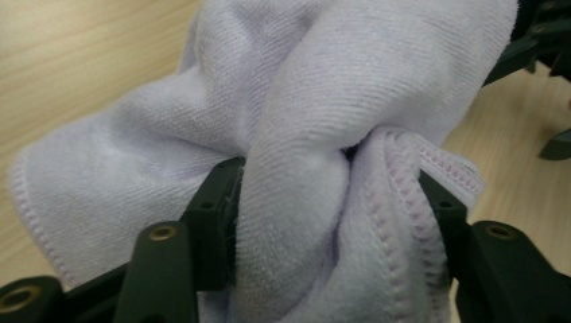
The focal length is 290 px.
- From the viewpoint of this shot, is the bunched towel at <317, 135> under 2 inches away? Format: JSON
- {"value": false}
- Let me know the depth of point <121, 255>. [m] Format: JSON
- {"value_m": 0.094}
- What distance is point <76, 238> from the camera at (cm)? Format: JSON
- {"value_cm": 9.3}
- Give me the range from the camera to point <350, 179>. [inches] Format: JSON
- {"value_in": 3.1}
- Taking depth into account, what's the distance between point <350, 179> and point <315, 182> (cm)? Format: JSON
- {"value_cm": 1.2}
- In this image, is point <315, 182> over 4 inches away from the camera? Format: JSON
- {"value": false}
